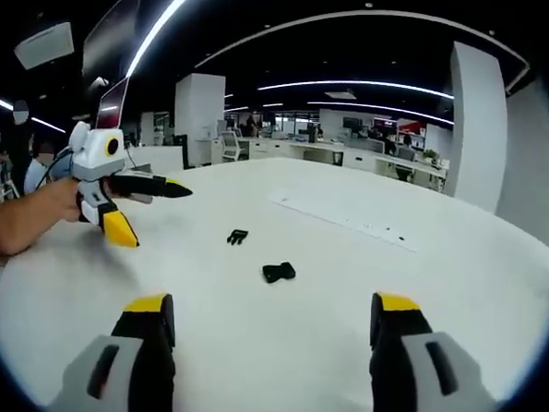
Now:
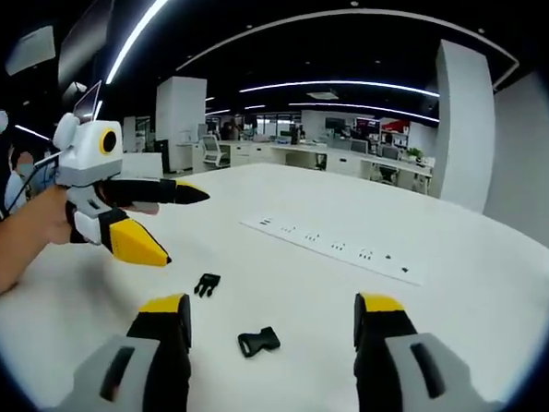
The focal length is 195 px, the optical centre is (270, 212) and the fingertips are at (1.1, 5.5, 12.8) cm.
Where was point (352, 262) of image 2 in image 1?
[360, 231]
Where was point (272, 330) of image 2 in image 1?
[290, 264]
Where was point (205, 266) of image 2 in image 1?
[232, 227]
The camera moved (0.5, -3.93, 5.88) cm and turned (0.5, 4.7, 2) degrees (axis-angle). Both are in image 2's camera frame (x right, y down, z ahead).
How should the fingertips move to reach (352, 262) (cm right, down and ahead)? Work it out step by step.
Same point in image 1: (360, 231)
Lens distortion: too large to triangulate
Depth ≈ 23.3 cm
Right of the camera ≈ 10.6 cm
Down from the camera ≈ 6.5 cm
From the fingertips = (right, down, depth) − fingertips = (10.6, 6.5, 23.3) − (1.1, 5.5, 12.8) = (9.5, 1.0, 10.5) cm
Is that point where the fingertips would close? no
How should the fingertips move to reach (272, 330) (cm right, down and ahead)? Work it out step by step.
Same point in image 1: (290, 264)
Lens distortion: too large to triangulate
Depth ≈ 13.6 cm
Right of the camera ≈ 0.2 cm
Down from the camera ≈ 9.4 cm
From the fingertips = (right, down, depth) − fingertips = (0.2, 9.4, 13.6) − (1.1, 5.5, 12.8) = (-0.9, 3.9, 0.8) cm
Is that point where the fingertips would close? no
